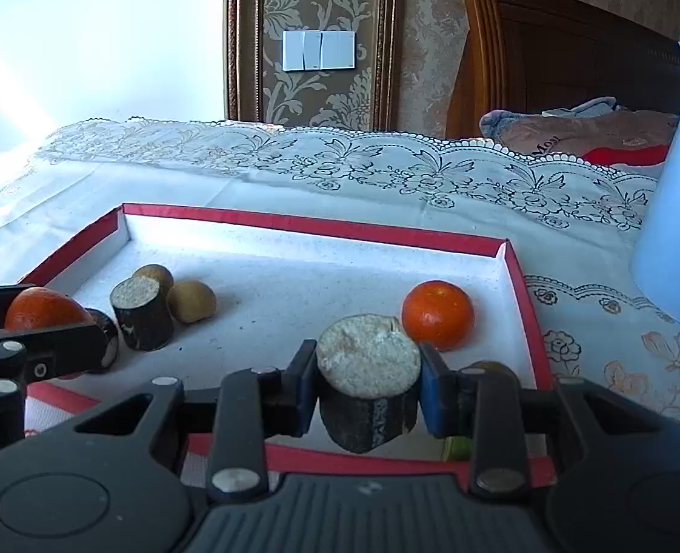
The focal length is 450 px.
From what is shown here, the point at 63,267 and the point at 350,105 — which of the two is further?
the point at 350,105

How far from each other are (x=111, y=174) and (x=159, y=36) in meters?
0.476

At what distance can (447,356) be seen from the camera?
0.843 ft

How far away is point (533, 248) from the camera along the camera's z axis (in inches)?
14.48

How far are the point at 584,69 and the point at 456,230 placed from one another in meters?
1.301

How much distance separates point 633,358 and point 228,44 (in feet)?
2.832

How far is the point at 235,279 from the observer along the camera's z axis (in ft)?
1.047

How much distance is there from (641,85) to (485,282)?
6.020ft

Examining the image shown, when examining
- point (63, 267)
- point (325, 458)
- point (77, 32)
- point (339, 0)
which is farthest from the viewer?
point (339, 0)

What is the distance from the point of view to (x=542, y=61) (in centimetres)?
114.0

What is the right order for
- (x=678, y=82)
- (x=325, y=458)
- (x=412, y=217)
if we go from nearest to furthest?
1. (x=325, y=458)
2. (x=412, y=217)
3. (x=678, y=82)

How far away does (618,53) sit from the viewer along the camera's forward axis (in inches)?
53.20

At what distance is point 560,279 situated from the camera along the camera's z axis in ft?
1.077

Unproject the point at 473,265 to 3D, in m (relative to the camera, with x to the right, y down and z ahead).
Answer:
(0.096, -0.007, 0.319)

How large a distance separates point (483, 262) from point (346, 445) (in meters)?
0.222

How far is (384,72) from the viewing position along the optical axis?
1.009 metres

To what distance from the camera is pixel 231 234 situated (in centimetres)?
34.0

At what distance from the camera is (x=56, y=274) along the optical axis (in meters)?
0.281

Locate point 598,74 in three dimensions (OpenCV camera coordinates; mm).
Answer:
(919, -707, 1305)

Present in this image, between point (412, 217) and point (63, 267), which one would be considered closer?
point (63, 267)

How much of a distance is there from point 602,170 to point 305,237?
0.441 metres

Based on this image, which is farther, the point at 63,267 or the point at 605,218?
the point at 605,218

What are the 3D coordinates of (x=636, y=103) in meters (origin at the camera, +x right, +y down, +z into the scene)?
(1.223, -0.696, 1.480)
